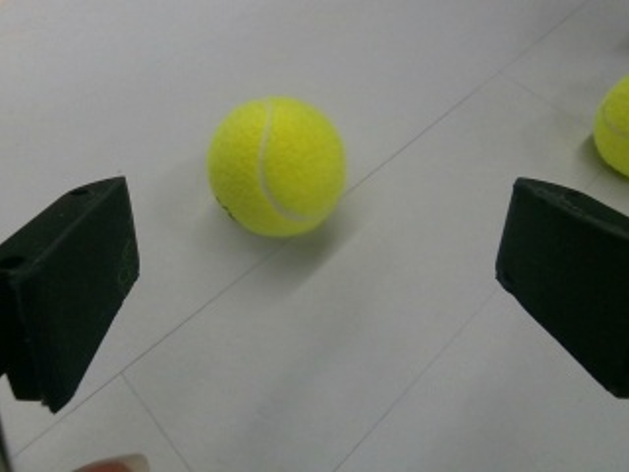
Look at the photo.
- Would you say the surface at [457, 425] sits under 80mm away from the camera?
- nope
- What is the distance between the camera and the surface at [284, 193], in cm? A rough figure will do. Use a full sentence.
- Relative to the camera, the surface at [284, 193] sits at a depth of 18cm.
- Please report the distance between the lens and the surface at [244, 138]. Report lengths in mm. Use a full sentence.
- The estimated depth of the surface at [244, 138] from the camera is 179mm.
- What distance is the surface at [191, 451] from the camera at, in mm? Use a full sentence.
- Measured from the camera, the surface at [191, 451] is 173mm away.
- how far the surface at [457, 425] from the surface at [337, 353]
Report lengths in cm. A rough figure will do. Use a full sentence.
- The Euclidean distance from the surface at [457, 425] to the surface at [337, 353] measures 6cm.
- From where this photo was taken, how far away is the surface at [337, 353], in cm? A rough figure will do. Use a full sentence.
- The estimated depth of the surface at [337, 353] from the camera is 20cm.
